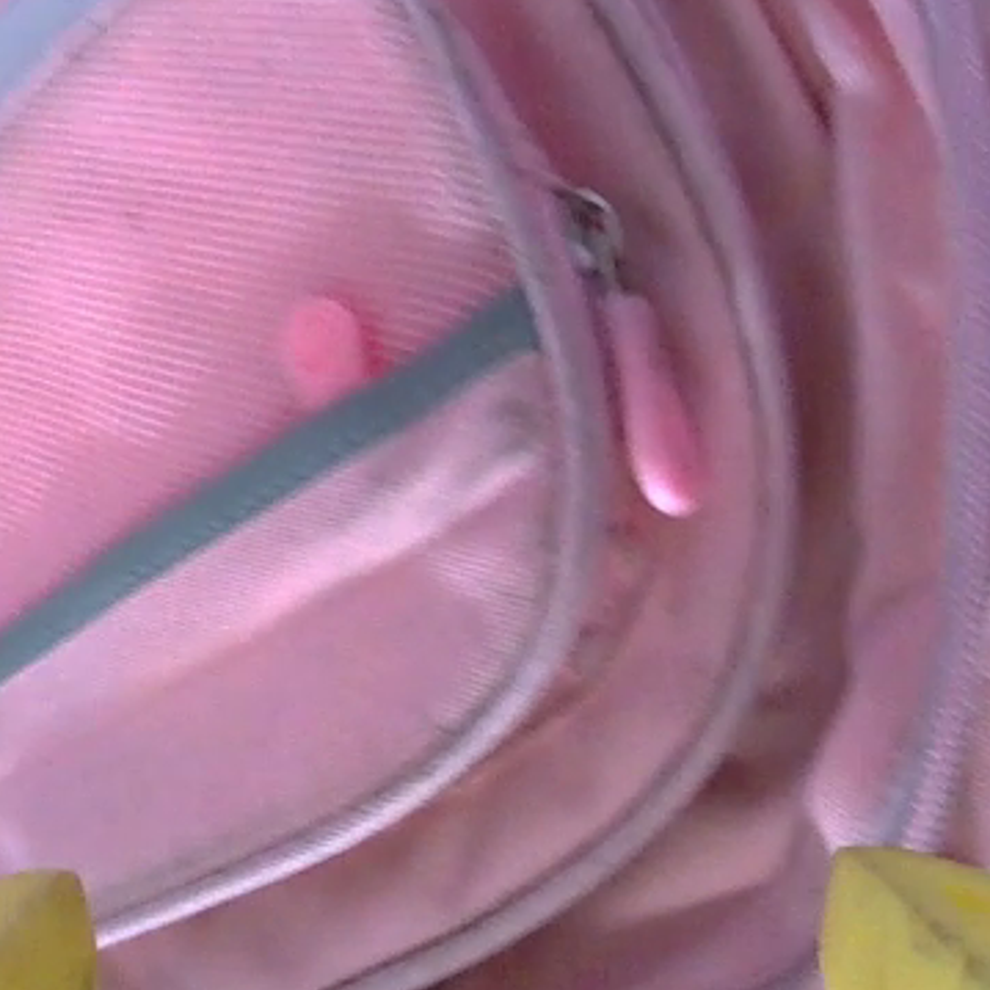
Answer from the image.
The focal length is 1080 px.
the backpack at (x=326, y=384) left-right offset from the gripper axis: left: 1.8 centimeters
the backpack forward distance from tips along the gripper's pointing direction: 8.7 centimeters
